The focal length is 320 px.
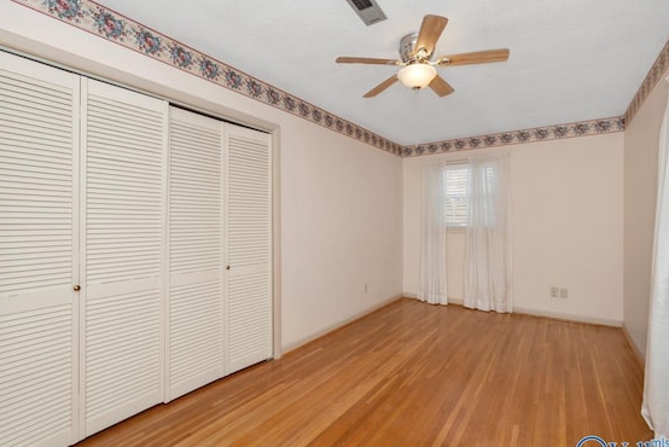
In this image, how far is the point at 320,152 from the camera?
3.76 m

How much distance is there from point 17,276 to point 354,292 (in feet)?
11.4

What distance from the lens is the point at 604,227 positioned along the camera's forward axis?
14.2 feet

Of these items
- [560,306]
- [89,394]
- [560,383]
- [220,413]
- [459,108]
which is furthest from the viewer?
[560,306]

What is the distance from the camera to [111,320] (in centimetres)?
195

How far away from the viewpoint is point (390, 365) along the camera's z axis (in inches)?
120

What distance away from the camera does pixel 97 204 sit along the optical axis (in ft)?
6.16

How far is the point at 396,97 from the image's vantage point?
343cm

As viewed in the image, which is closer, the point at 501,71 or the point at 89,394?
the point at 89,394

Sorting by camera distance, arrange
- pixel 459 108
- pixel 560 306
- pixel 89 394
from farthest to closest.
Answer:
pixel 560 306 > pixel 459 108 > pixel 89 394

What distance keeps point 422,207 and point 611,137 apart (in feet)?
8.20

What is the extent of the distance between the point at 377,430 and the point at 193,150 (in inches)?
93.2

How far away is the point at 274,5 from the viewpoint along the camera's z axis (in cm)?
192

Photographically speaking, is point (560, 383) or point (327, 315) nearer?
point (560, 383)

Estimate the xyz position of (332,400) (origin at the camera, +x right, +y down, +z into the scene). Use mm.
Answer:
(-23, 1333, 2431)

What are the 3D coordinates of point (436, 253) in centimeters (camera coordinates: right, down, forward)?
(164, 48, 536)

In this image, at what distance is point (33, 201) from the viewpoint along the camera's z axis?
162cm

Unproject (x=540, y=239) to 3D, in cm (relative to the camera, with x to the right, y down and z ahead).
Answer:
(286, 23, 471)

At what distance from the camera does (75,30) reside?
1765 mm

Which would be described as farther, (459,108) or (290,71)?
(459,108)

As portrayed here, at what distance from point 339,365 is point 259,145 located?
219 cm

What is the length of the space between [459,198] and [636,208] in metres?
2.11

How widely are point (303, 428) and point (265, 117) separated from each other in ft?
8.37
